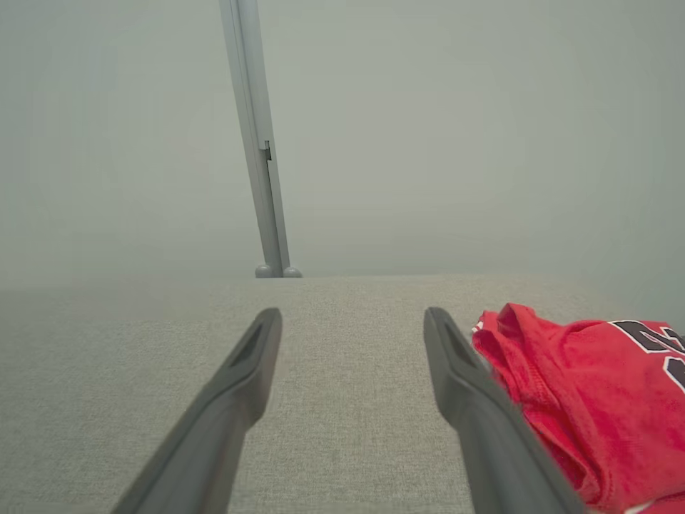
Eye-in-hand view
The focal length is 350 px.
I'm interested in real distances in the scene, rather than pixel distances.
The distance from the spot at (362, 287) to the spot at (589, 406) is 270 millimeters.
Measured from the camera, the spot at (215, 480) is 58 millimeters away.
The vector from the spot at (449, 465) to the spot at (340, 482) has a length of 71 millimeters.
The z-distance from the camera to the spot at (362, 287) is 441 millimeters.
